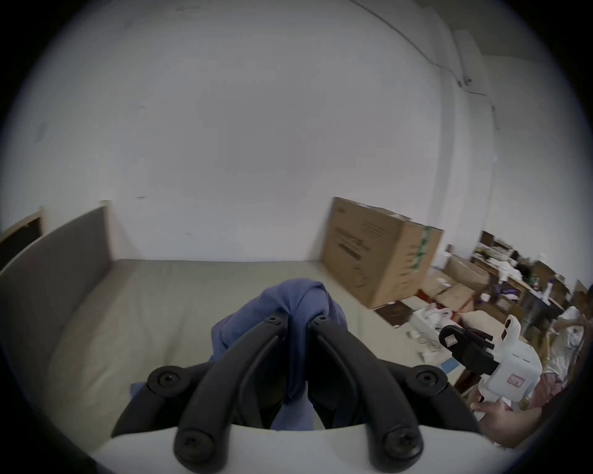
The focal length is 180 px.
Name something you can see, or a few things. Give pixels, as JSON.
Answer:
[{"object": "shirt", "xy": [298, 307]}]

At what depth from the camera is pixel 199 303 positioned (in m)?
0.67

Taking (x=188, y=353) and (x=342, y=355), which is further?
(x=188, y=353)

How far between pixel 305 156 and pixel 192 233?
0.85 m

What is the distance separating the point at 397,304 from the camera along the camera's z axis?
910 mm

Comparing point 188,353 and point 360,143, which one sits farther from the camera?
point 360,143

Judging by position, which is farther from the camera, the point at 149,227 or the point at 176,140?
the point at 149,227

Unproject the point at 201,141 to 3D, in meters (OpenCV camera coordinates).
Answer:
(-0.530, -0.535, 0.791)

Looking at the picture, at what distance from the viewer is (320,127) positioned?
1.00 metres

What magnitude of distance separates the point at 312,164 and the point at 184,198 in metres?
0.82

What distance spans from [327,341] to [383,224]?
871mm

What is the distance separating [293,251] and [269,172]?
570 mm

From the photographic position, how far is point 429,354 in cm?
51.4

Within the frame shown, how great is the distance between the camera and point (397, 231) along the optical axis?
2.420 feet

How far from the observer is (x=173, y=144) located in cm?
73.0

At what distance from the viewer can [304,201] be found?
3.812 ft

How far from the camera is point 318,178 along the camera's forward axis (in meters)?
1.14

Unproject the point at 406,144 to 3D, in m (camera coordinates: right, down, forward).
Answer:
(1.035, -0.883, 1.294)
